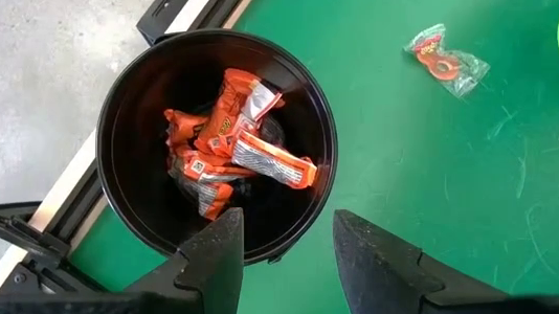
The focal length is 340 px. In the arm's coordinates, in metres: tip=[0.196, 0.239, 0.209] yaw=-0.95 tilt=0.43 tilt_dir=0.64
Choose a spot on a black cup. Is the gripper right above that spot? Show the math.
Black cup: at (131, 129)
Spot straight below the gripper: (275, 204)
Error right in the picture ≈ -0.102 m
Error up in the picture ≈ 0.055 m
Picture right, in the arm's axes = (cos(yaw), sin(yaw)) = (cos(-0.95), sin(-0.95)) = (0.582, -0.813)
Picture up, in the arm's axes = (-sin(yaw), cos(yaw)) = (0.813, 0.582)
Move = error right × picture right + error up × picture up = -0.102 × (0.582, -0.813) + 0.055 × (0.813, 0.582) = (-0.015, 0.115) m
Goal = tip + move = (0.196, 0.239) + (-0.015, 0.115) = (0.181, 0.354) m
Distance to move = √((-0.015)² + 0.115²) = 0.116 m
Lined up (within 0.02 m)? 0.116 ≥ 0.02, so no
